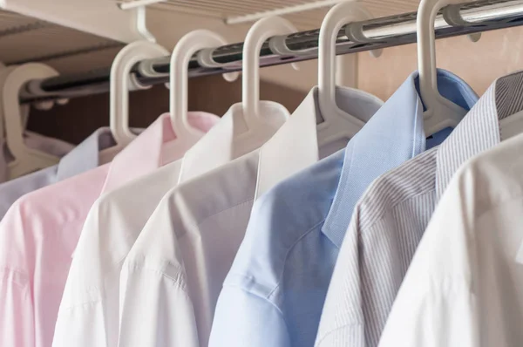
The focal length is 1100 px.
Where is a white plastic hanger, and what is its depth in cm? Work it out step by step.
Position in the image: (123, 91)
Edge pixels: (105, 162), (139, 41)
Apparent size = √((139 - 105)² + (162 - 41)²) = 126 px
Real size ≈ 10.9 cm
Depth = focal length × real size / apparent size = 1100 × 10.9 / 126 = 95.2 cm
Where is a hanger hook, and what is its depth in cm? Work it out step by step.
Position in the image: (183, 73)
Edge pixels: (174, 132), (197, 30)
Apparent size = √((197 - 174)² + (132 - 30)²) = 105 px
Real size ≈ 8.7 cm
Depth = focal length × real size / apparent size = 1100 × 8.7 / 105 = 91.1 cm
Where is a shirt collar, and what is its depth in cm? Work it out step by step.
Position in the image: (387, 145)
Edge pixels: (322, 230), (450, 73)
Apparent size = √((450 - 322)² + (230 - 73)²) = 203 px
Real size ≈ 13.4 cm
Depth = focal length × real size / apparent size = 1100 × 13.4 / 203 = 72.6 cm
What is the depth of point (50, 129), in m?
1.278
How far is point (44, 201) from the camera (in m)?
0.875
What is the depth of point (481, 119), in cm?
66.2
